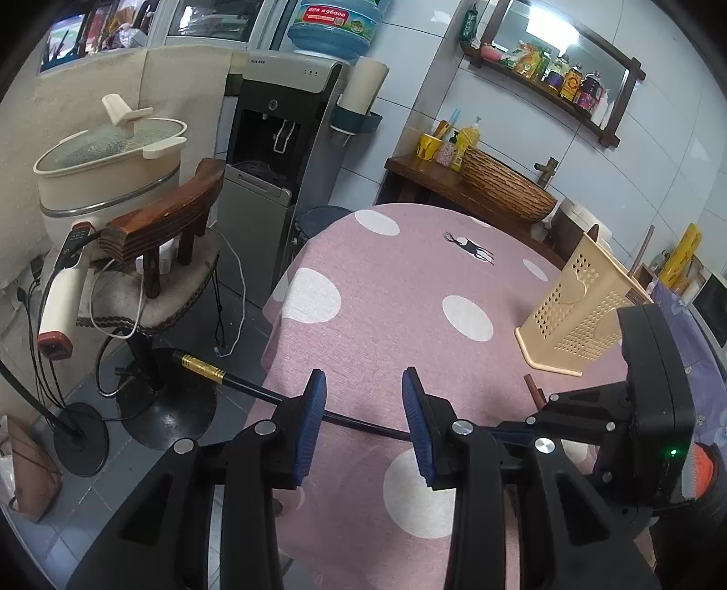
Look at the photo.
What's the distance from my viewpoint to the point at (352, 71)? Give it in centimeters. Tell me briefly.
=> I'd say 54.7 centimeters.
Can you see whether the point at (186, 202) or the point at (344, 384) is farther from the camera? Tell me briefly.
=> That's the point at (186, 202).
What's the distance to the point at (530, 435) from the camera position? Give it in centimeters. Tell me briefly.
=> The camera is 15.9 centimeters from the point at (530, 435).
